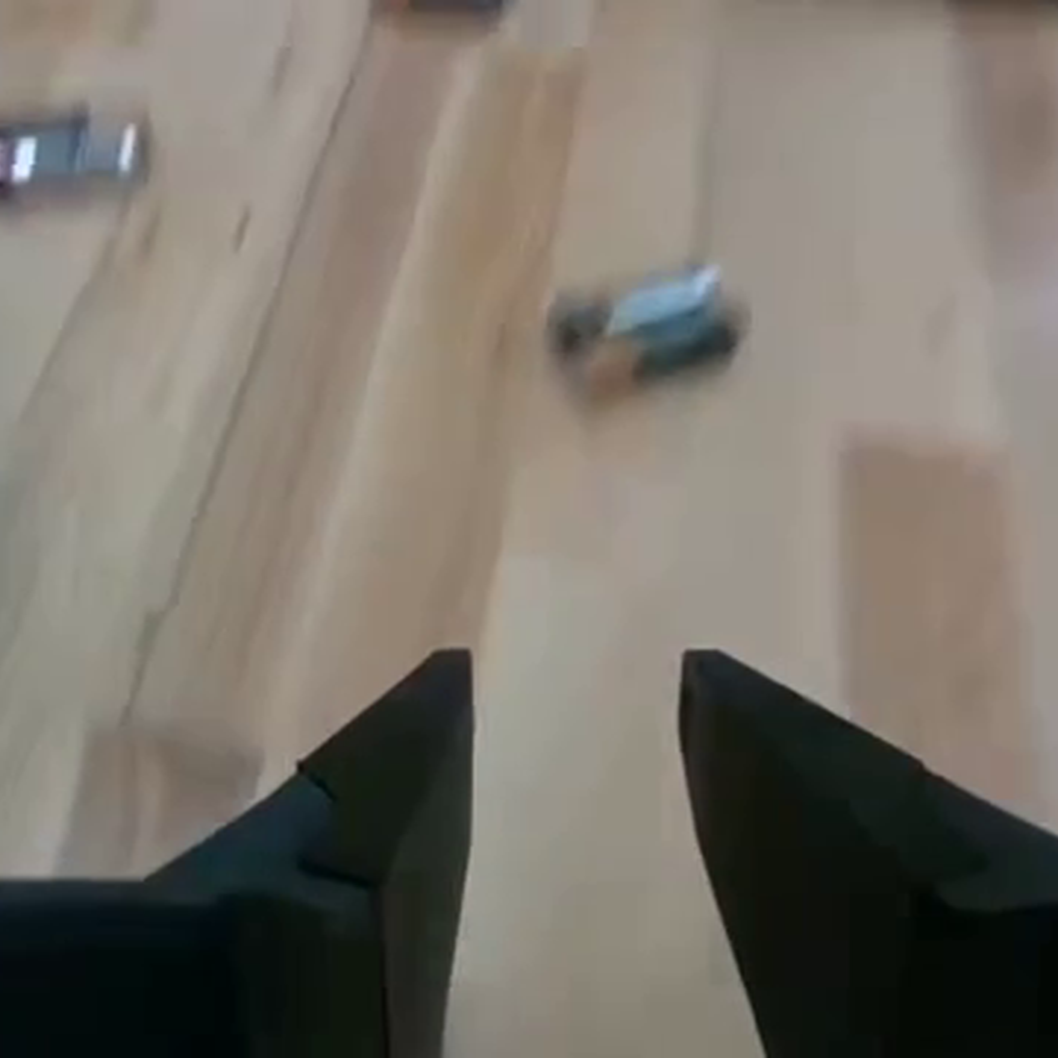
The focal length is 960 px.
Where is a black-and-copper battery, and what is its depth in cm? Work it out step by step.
Location: (659, 327)
Endpoints: (638, 282), (659, 377)
Size in pixels = √((659 − 638)² + (377 − 282)²) = 97 px
Actual size ≈ 2.8 cm
Depth = focal length × actual size / size in pixels = 960 × 2.8 / 97 = 27.7 cm
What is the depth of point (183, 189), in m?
0.293
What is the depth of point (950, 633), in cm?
23.8
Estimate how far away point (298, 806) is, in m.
0.069
